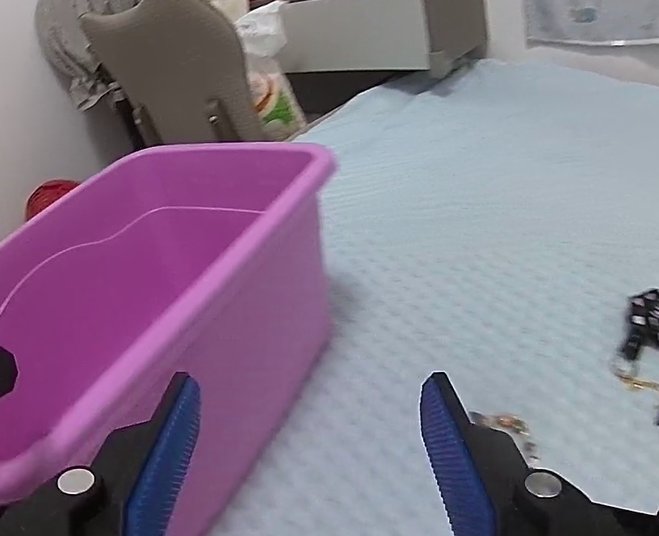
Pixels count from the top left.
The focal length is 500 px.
Range to the surface at x=619, y=350? Reply in plain English.
Somewhere near 40 centimetres.
what is distance between the surface at x=590, y=528 and the surface at x=619, y=350
Reply in plain English.
Close to 41 centimetres.
Out of the surface at x=493, y=45 and the surface at x=241, y=524, which one is the farther away? Reply in plain English.
The surface at x=493, y=45 lies farther out.
Range to the surface at x=524, y=328? Reply in plain English.
Roughly 45 centimetres from the viewpoint.
